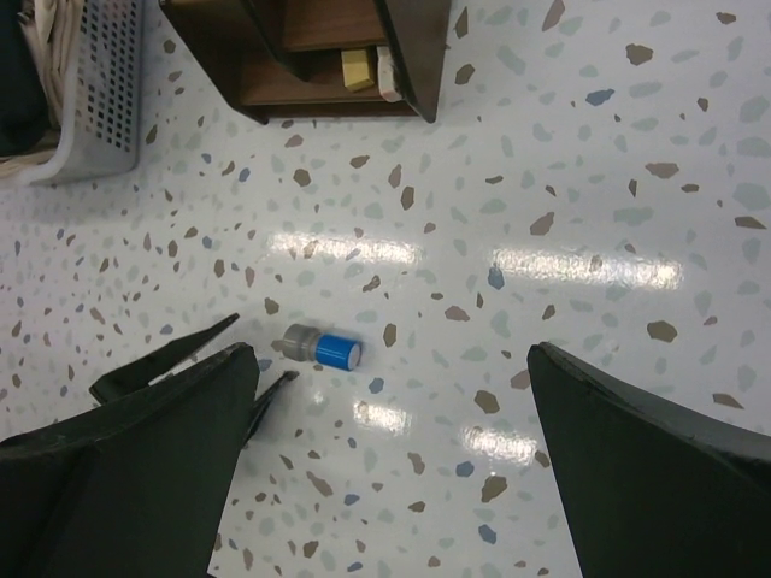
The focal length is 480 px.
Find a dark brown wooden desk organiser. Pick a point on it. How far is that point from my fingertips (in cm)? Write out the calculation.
Where the fingertips would meet: at (390, 353), depth ~ 14.9 cm
Dark brown wooden desk organiser: at (284, 66), depth ~ 38.0 cm
Forward = object depth - fingertip depth = 38.0 - 14.9 = 23.1 cm
Right of the fingertips ~ -8.8 cm
Down from the fingertips ~ -20.3 cm
Straight-line distance = sqrt(forward**2 + right**2 + down**2) = sqrt(23.1**2 + (-8.8)**2 + (-20.3)**2) = 32.0 cm
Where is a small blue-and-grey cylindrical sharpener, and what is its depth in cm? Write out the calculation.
Location: (304, 343)
Edge pixels: (284, 339), (359, 356)
Apparent size = sqrt((359 - 284)**2 + (356 - 339)**2) = 77 px
Real size ~ 6.8 cm
Distance = focal length * real size / apparent size = 480 * 6.8 / 77 = 42.4 cm
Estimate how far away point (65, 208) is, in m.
0.593
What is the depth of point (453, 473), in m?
0.383
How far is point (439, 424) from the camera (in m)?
0.390
